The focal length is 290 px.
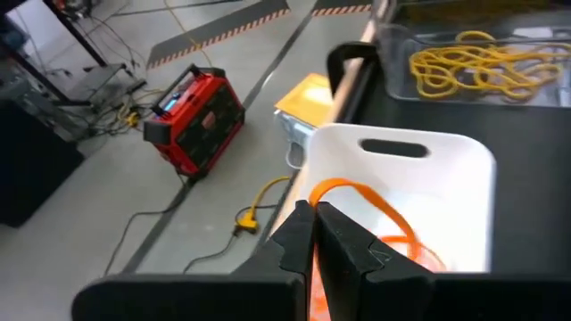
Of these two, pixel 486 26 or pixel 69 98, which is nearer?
pixel 486 26

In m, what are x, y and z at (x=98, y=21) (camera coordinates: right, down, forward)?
(-2.446, -1.831, 3.691)

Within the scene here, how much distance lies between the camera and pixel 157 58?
9.423ft

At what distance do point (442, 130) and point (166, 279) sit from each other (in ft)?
1.100

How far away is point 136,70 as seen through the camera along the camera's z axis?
283.9cm

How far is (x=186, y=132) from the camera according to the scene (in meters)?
1.419

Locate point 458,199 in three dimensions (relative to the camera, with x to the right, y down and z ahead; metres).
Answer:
(0.142, 0.030, 0.240)

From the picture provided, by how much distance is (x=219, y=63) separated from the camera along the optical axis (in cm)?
241.1

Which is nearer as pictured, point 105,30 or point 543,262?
point 543,262

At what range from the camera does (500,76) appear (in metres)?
0.326

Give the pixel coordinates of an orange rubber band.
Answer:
(370, 195)

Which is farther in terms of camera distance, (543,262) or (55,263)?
(55,263)

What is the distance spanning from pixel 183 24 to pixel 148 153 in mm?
2048

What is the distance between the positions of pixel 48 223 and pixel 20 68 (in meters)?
1.659

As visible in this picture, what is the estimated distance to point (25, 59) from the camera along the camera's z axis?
2310 millimetres

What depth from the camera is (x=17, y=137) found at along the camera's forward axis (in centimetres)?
174.8

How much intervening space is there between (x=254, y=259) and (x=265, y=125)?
5.564ft

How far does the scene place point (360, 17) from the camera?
7.149 feet
